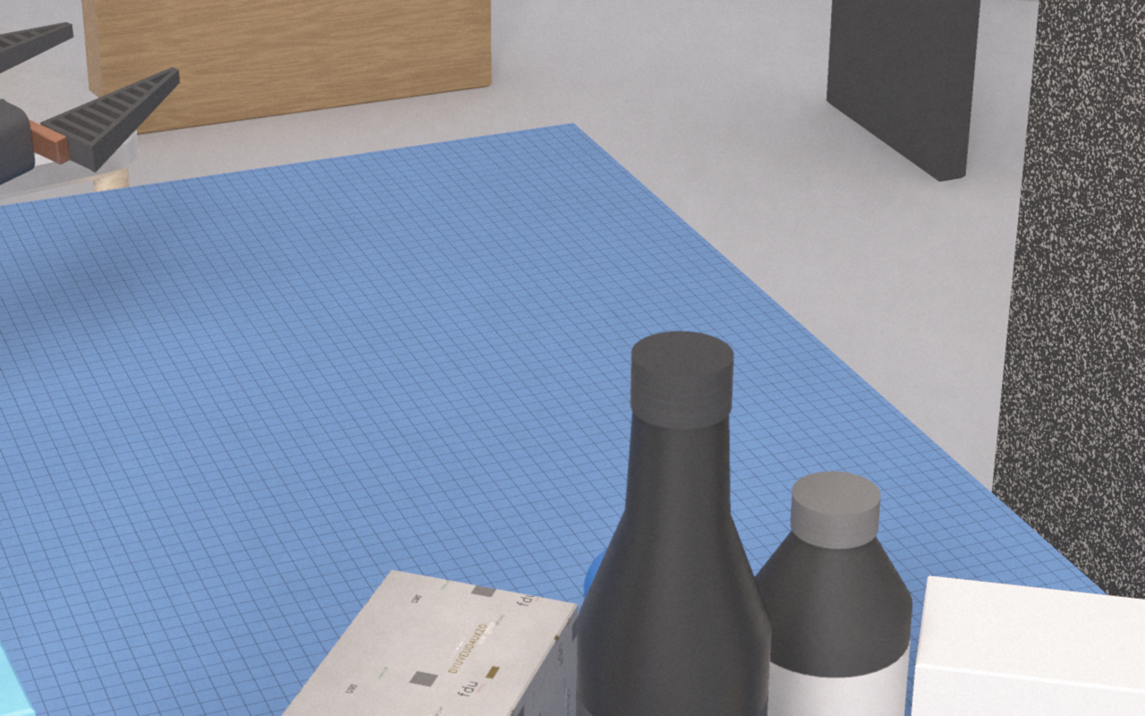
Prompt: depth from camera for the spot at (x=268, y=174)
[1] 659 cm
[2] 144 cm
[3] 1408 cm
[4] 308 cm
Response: 2

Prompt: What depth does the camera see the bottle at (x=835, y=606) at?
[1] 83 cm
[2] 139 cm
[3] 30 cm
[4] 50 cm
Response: 1

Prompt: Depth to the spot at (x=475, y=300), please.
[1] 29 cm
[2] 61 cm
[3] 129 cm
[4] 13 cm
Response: 3

